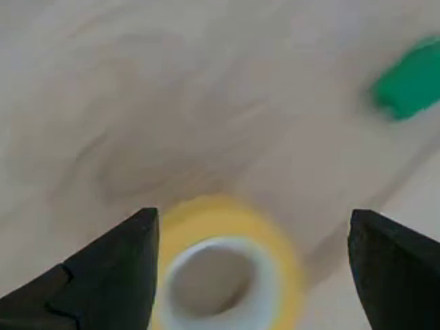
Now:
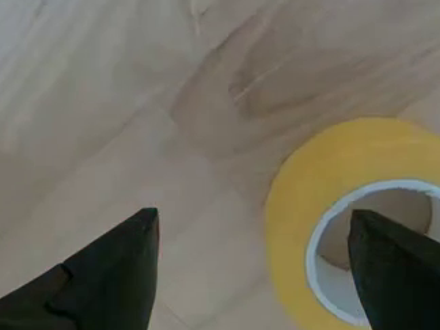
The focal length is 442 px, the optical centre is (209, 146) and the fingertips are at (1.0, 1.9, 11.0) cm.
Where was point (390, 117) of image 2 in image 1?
[212, 194]
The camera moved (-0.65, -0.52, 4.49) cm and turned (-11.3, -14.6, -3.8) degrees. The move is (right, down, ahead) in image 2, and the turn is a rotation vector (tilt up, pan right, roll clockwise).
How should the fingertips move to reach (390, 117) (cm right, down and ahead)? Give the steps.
Same point in image 1: (212, 194)
Lens distortion: small
Corrected for the turn = (212, 194) rotated by (11.3, 14.6, 3.8) degrees = (327, 110)
Parallax in x = 327 - 390 = -63 px
Pixels from centre = 327 - 209 = 118 px
Depth = (focal length * move right - pixels from centre * move ahead) / parallax = (442 * (-0.65) - 118 * 4.49) / (-63) = (-287.3 - 529.82) / (-63) = -817.12 / (-63) = 13.0 cm
Right of the camera = (x - centre x) * depth / focal length = (390 - 209) * 13.0 / 442 = 5.3 cm
Down from the camera = (y - centre y) * depth / focal length = (117 - 146) * 13.0 / 442 = -0.9 cm
Offset = (right, down, depth) - fingertips = (5.3, -0.9, 13.0) - (1.0, 1.9, 11.0) = (4.3, -2.8, 2.0) cm
Would the fingertips close on that exact spot? no
